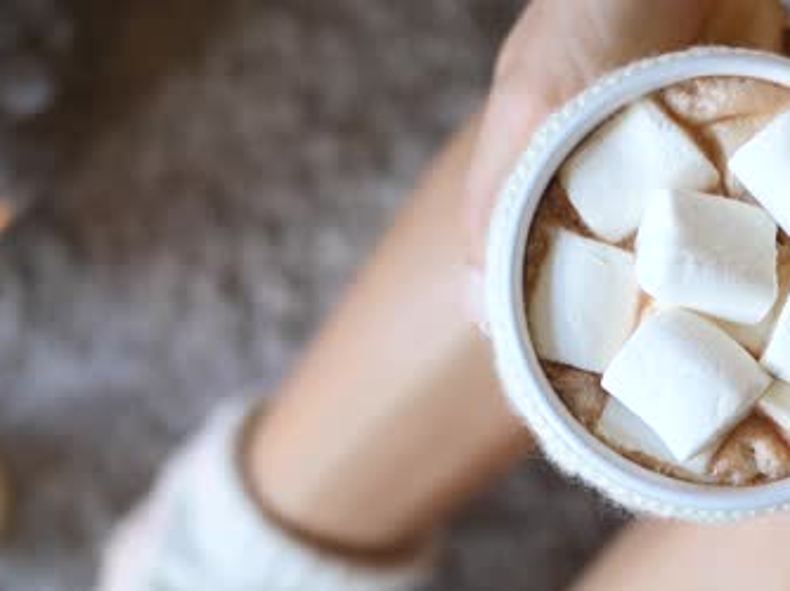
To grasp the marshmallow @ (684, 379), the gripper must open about 25 mm.
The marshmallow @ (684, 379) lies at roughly 314 mm from the camera.
